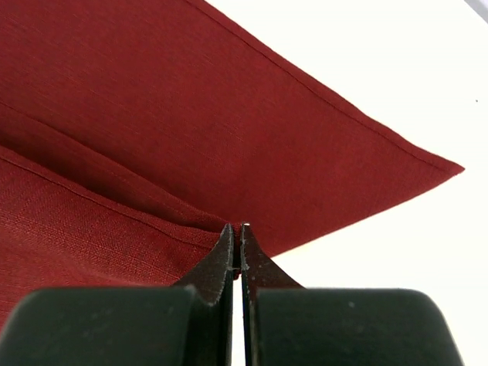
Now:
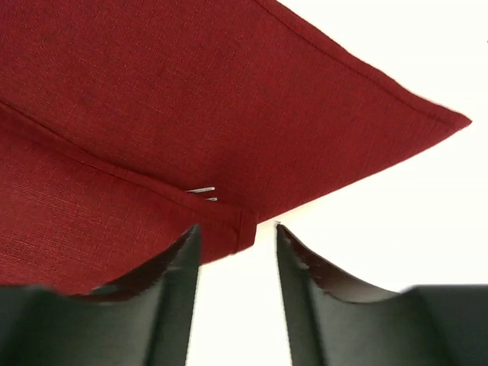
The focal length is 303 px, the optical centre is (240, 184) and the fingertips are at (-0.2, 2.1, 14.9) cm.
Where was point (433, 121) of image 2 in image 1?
[431, 168]
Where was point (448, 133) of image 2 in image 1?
[444, 179]
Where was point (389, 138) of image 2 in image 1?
[395, 182]
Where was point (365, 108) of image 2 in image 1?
[375, 157]
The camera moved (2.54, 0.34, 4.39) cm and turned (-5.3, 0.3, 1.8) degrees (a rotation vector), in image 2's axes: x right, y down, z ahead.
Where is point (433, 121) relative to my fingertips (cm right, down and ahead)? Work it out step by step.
In image 1: (431, 168)
Lens distortion: small
Corrected for the turn = (431, 168) rotated by (5.3, -0.3, -1.8) degrees = (430, 134)
Parallax in y = 134 - 121 = 13 px
Pixels from centre = 134 - 184 = -50 px
Depth = (focal length * move down - pixels from centre * move ahead) / parallax = (303 * 0.34 - (-50) * 4.39) / 13 = (103.02 - (-219.5)) / 13 = 322.52 / 13 = 24.8 cm
Right of the camera ~ 16.0 cm
Down from the camera ~ -5.2 cm
Offset = (right, down, depth) - fingertips = (16.0, -5.2, 24.8) - (-0.2, 2.1, 14.9) = (16.2, -7.3, 9.9) cm
Between the fingers? no
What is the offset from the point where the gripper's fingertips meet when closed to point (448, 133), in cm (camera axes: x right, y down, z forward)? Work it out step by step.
In image 1: (444, 179)
Lens distortion: small
Corrected for the turn = (444, 179) rotated by (5.3, -0.3, -1.8) degrees = (442, 144)
Parallax in y = 144 - 133 = 11 px
Pixels from centre = 144 - 184 = -40 px
Depth = (focal length * move down - pixels from centre * move ahead) / parallax = (303 * 0.34 - (-40) * 4.39) / 11 = (103.02 - (-175.6)) / 11 = 278.62 / 11 = 25.3 cm
Right of the camera ~ 17.6 cm
Down from the camera ~ -4.3 cm
Offset = (right, down, depth) - fingertips = (17.6, -4.3, 25.3) - (-0.2, 2.1, 14.9) = (17.8, -6.4, 10.4) cm
Between the fingers? no
